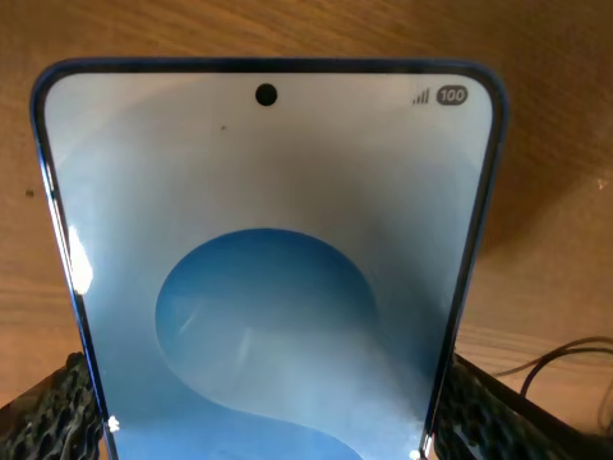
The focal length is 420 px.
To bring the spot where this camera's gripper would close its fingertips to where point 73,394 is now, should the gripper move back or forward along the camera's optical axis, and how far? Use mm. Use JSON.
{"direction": "back", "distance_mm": 18}

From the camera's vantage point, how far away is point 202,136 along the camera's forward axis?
65 millimetres

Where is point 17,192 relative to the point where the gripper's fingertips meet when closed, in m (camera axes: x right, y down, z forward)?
(-0.136, -0.053, 0.100)

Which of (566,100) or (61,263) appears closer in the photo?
(61,263)

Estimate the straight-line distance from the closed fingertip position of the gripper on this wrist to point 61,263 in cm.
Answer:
17.6

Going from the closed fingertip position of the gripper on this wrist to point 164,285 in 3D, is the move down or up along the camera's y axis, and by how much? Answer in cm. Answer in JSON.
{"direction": "up", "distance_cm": 2.4}

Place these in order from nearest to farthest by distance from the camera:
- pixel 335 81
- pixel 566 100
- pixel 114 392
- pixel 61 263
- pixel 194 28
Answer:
pixel 335 81, pixel 114 392, pixel 194 28, pixel 61 263, pixel 566 100

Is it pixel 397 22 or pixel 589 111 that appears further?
pixel 589 111

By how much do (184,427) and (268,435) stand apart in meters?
0.02

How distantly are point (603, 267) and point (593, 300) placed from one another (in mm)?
35

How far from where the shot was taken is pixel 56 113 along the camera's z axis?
0.06 metres

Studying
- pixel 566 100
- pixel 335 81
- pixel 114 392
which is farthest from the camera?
pixel 566 100

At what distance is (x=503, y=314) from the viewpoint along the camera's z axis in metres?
0.35

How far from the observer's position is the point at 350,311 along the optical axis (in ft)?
0.26

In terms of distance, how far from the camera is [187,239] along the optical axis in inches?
2.84

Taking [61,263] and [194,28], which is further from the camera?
[61,263]

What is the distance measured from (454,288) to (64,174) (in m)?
0.07

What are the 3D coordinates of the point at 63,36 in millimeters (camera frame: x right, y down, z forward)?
(-109, -87, 176)

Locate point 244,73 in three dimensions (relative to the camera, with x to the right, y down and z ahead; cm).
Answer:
(-0.9, -2.4, 6.2)

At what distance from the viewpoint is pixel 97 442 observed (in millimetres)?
87

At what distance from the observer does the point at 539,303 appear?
36.3 centimetres

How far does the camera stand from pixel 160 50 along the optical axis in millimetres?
191

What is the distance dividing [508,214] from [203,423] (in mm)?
281

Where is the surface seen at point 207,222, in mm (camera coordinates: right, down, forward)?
(-17, -1, 71)

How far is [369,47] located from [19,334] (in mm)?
254

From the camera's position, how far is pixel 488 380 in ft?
0.27

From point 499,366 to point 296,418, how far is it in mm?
350
